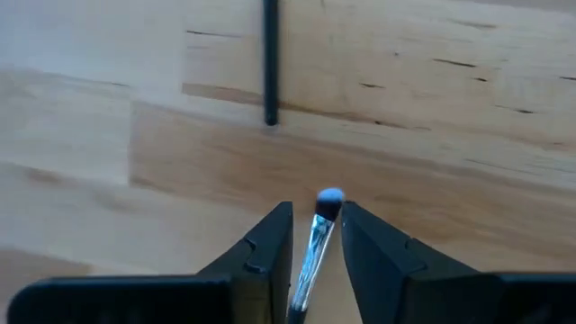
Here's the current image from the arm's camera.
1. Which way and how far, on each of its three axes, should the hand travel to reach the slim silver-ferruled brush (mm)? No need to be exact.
4 millimetres right, then 1 millimetre up, then 10 millimetres forward.
